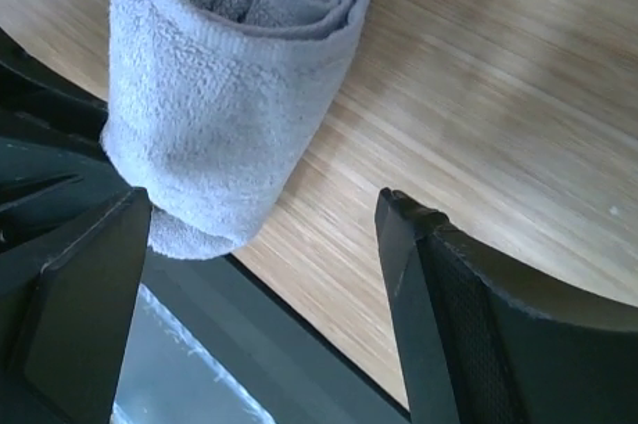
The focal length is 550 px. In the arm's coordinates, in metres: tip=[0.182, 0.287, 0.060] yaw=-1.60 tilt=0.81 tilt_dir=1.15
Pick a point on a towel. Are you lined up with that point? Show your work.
Towel: at (239, 4)
Going straight down, the gripper lands at: (366, 131)
Offset right in the picture ≈ -0.019 m
Offset up in the picture ≈ 0.047 m
Picture right, in the arm's axes = (cos(yaw), sin(yaw)) = (cos(-1.60), sin(-1.60)) = (-0.029, -1.000)
Picture up, in the arm's axes = (-sin(yaw), cos(yaw)) = (1.000, -0.029)
Move = offset right × picture right + offset up × picture up = -0.019 × (-0.029, -1.000) + 0.047 × (1.000, -0.029) = (0.048, 0.018) m
Goal = tip + move = (0.182, 0.287) + (0.048, 0.018) = (0.230, 0.305) m
Length of the move = √(0.048² + 0.018²) = 0.051 m
Lined up (within 0.02 m)? 0.051 ≥ 0.02, so no
